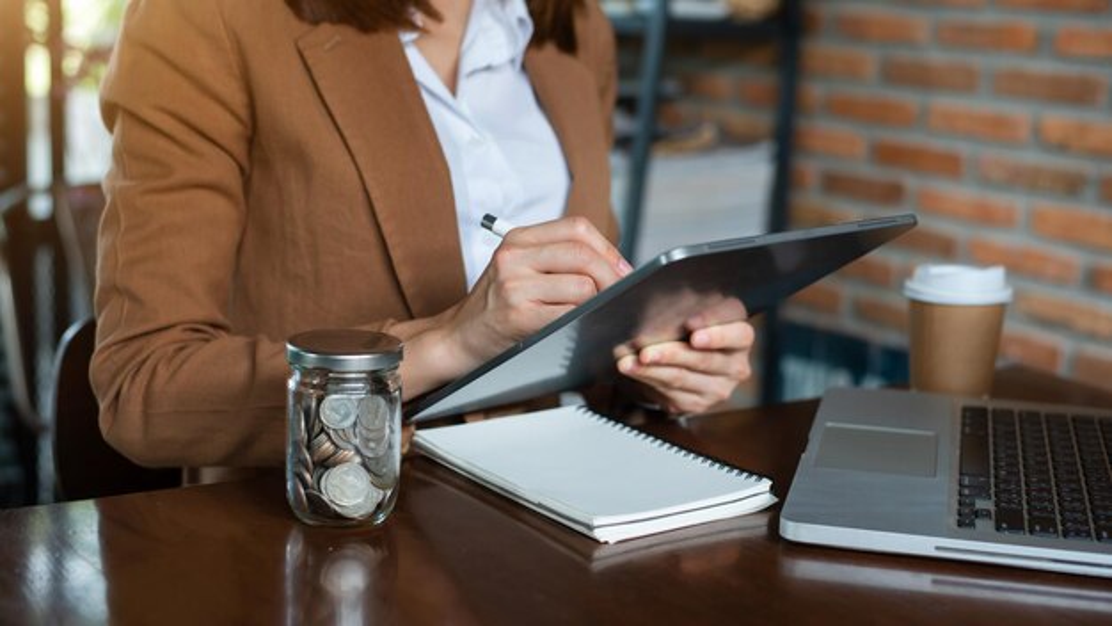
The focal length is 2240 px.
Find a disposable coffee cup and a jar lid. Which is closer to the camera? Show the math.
Disposable coffee cup: at (956, 326), depth ≈ 173.6 cm
Jar lid: at (343, 351), depth ≈ 135.6 cm
Depths: 135.6 < 173.6
Answer: jar lid
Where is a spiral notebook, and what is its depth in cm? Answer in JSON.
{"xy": [595, 472], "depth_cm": 146.9}
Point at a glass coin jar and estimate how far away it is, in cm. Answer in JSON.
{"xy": [343, 427], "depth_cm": 136.6}
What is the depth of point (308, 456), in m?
1.380
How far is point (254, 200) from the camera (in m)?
1.706
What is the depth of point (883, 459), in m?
1.513
